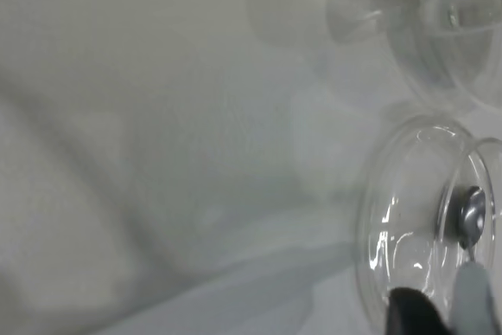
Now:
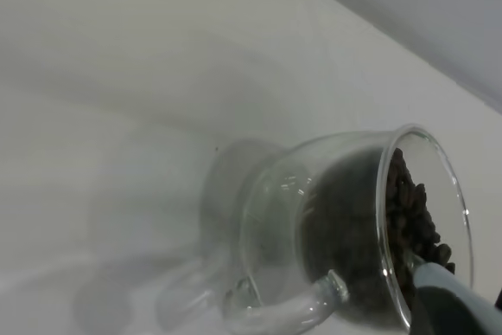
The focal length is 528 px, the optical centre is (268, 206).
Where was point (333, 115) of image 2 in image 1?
out of view
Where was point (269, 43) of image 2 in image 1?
out of view
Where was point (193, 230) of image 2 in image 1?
out of view
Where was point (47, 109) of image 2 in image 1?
out of view
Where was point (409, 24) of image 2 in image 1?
out of view
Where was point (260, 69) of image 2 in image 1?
out of view
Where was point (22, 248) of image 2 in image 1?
out of view
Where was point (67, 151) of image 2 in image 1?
out of view
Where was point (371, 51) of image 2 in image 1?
out of view
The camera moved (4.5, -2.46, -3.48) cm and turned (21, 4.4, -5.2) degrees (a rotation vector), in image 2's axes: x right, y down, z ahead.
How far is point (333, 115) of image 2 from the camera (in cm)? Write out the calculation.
Same point in image 1: out of view, so can't triangulate
Estimated depth ≈ 31.8 cm
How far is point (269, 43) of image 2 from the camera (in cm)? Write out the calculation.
Same point in image 1: out of view, so can't triangulate
Estimated depth ≈ 27.8 cm
